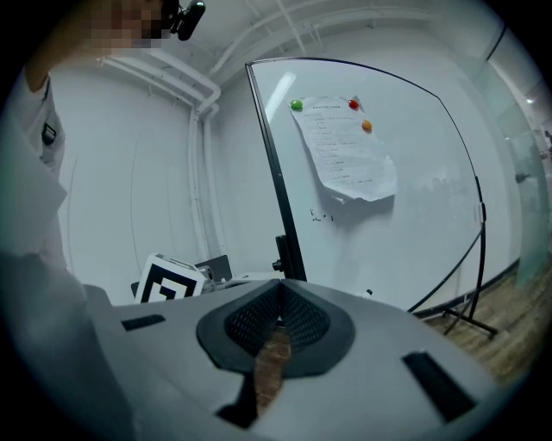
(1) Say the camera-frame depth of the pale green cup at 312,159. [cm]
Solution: not in this picture
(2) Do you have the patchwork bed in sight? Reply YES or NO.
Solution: NO
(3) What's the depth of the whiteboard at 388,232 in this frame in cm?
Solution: 23 cm
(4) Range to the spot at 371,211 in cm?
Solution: 24 cm
